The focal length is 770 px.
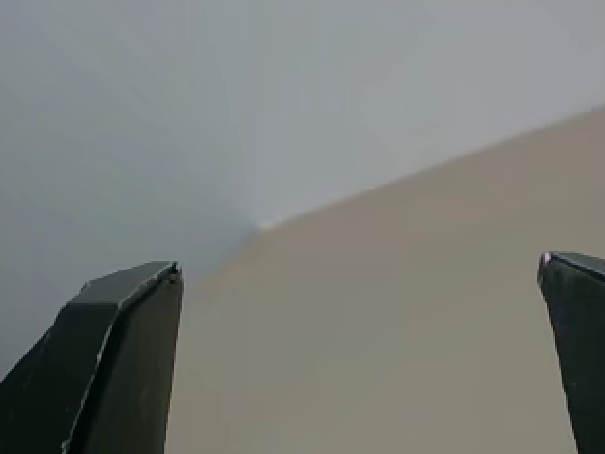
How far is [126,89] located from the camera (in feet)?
2.993

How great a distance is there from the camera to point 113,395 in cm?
6.9

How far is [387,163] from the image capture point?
84.1cm

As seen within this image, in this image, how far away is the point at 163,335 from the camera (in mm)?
90

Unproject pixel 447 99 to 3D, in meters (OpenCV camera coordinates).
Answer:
(0.143, -0.126, 0.757)

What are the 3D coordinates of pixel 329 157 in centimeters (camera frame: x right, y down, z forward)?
(3.0, -8.1, 88.2)

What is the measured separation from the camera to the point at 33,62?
0.942 m

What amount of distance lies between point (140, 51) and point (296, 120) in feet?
0.662

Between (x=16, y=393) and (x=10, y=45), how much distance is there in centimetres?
97.3

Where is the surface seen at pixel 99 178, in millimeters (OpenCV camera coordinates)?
(-272, -65, 1008)

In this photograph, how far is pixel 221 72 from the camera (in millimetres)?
898

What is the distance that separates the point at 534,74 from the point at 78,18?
1.694 ft

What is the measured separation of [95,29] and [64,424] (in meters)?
0.875

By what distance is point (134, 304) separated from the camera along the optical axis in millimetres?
79

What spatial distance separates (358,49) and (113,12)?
290 millimetres

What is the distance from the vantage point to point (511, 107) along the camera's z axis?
724 mm

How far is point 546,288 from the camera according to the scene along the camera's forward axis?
0.349ft
